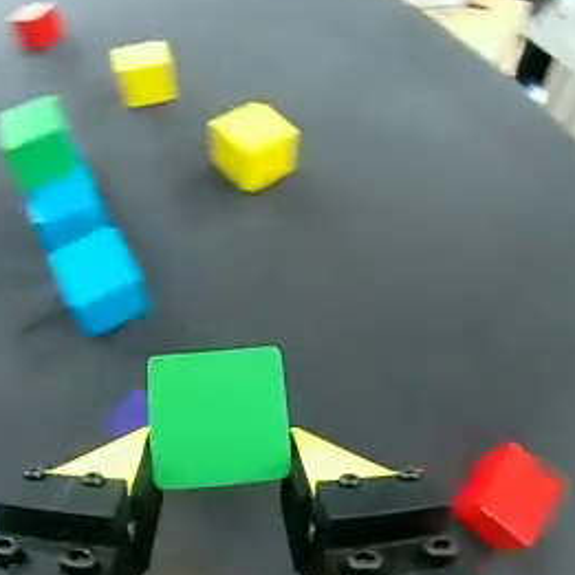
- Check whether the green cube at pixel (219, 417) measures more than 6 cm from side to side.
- No.
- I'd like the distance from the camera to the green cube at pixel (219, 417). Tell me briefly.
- From the lens, the green cube at pixel (219, 417) is about 100 mm away.
